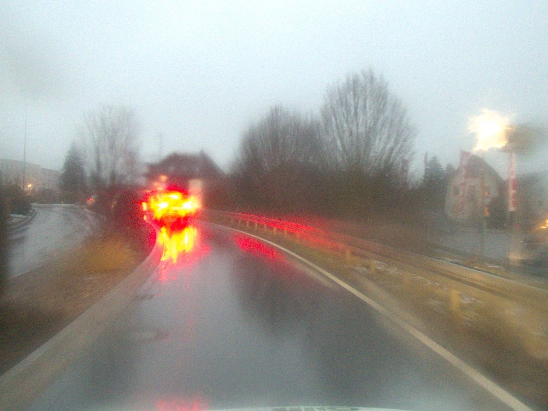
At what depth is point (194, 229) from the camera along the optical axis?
139 feet

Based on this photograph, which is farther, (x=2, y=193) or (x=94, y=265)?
(x=94, y=265)

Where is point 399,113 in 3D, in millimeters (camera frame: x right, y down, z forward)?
(5167, -3603, 22528)

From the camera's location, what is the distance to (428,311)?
7.93m

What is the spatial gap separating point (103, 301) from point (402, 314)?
13.5 ft

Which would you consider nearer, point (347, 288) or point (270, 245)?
point (347, 288)

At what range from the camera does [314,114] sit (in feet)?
79.3

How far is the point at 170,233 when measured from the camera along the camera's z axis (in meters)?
35.2

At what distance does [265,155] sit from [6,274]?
2840 centimetres

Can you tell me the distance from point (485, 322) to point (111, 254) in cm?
679

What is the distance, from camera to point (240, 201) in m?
42.9

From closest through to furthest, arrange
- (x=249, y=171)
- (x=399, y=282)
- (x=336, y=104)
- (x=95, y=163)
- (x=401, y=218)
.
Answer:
(x=399, y=282), (x=95, y=163), (x=336, y=104), (x=249, y=171), (x=401, y=218)

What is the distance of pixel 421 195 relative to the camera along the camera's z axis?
4225 centimetres

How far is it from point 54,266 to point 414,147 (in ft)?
54.6

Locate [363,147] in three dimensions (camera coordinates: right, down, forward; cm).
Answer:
(354, -219, 2178)

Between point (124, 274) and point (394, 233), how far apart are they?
29578mm

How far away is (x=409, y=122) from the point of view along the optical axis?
2333 cm

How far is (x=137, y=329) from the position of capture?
259 inches

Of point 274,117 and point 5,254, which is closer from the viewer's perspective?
point 5,254

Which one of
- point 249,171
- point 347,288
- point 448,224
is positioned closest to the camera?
point 347,288

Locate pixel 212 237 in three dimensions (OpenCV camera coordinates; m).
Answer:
(-4.76, 2.31, 42.72)

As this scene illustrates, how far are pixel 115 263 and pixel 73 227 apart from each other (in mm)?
3409

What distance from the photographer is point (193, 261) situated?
155ft
